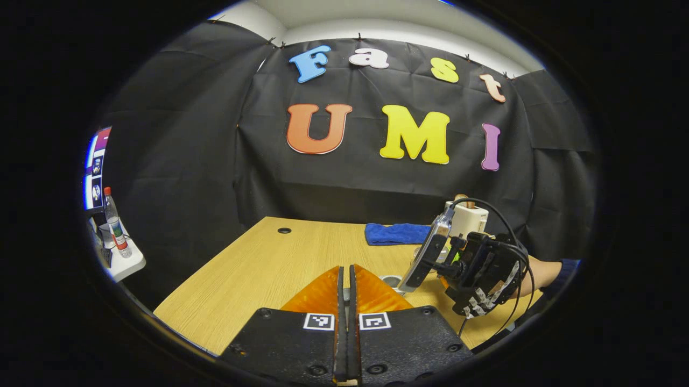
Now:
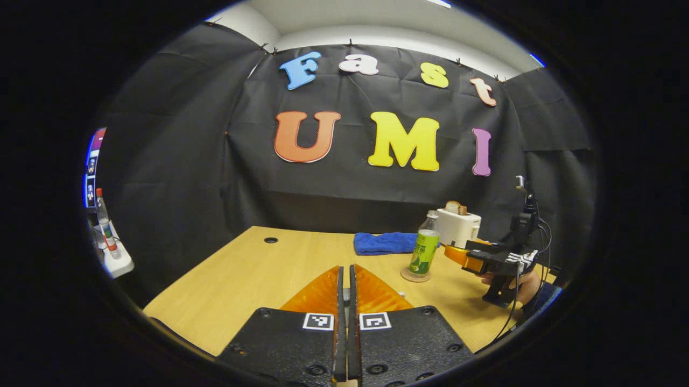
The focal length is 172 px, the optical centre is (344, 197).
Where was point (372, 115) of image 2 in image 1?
[384, 108]
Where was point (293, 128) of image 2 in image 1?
[305, 120]
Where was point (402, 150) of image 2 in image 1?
[413, 143]
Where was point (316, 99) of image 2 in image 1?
[327, 92]
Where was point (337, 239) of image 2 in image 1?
[349, 230]
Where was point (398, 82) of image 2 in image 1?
[409, 76]
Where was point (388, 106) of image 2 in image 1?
[399, 100]
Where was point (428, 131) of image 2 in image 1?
[439, 125]
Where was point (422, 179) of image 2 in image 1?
[432, 172]
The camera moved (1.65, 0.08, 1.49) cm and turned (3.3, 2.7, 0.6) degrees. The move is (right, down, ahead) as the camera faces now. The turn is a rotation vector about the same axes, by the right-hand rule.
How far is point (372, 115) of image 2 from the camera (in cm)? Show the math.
Same point in image 1: (384, 108)
Lens distortion: too large to triangulate
Estimated depth ≈ 73.2 cm
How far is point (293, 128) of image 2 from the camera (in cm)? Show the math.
Same point in image 1: (305, 120)
Lens distortion: too large to triangulate
Estimated depth ≈ 74.0 cm
